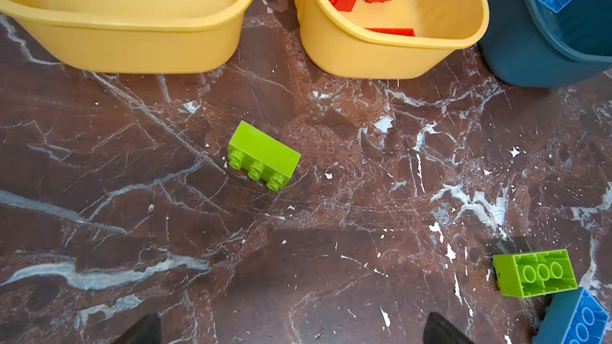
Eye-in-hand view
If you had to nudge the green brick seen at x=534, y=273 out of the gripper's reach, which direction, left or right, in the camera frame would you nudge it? right
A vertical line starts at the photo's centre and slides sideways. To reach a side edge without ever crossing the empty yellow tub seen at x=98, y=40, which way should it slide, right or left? right
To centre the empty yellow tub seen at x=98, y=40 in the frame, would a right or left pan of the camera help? left
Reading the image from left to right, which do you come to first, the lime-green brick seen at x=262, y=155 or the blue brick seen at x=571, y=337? the lime-green brick
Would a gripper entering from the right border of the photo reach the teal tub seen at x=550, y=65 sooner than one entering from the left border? yes
